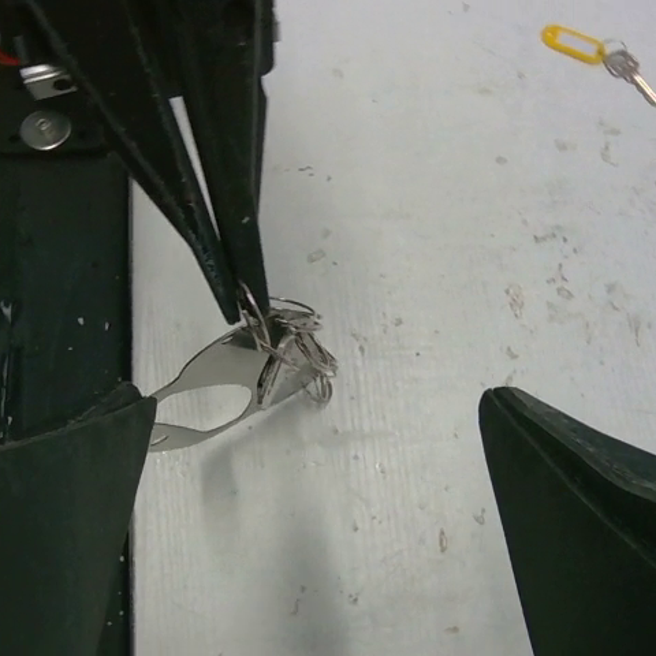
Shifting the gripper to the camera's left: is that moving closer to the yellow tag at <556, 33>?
no
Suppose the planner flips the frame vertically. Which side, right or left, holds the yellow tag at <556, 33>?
right
